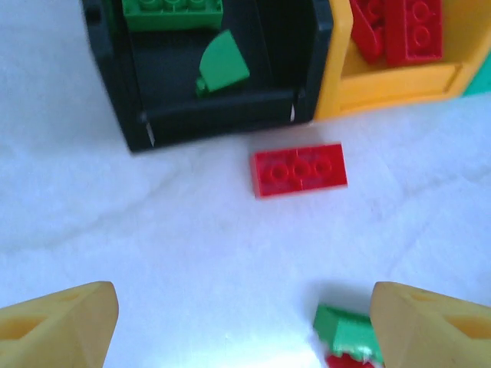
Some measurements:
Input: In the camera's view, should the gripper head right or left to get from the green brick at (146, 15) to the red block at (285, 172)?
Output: right
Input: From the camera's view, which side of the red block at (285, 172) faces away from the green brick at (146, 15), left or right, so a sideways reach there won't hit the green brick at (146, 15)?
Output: right
